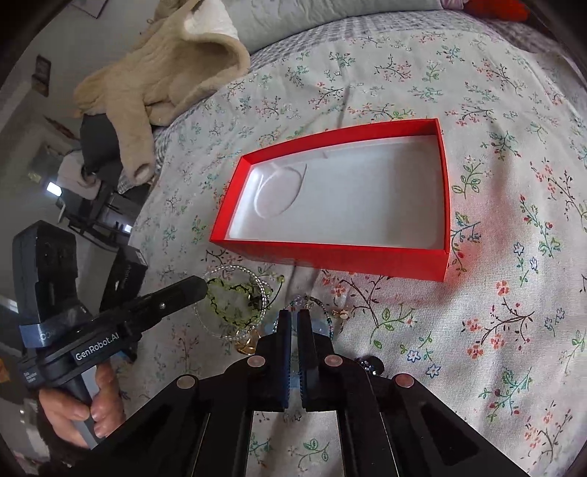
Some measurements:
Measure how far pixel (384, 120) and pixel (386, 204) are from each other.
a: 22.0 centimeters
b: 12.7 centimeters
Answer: b
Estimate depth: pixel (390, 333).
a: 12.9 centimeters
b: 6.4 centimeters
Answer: a
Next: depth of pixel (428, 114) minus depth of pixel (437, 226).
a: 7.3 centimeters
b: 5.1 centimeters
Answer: a
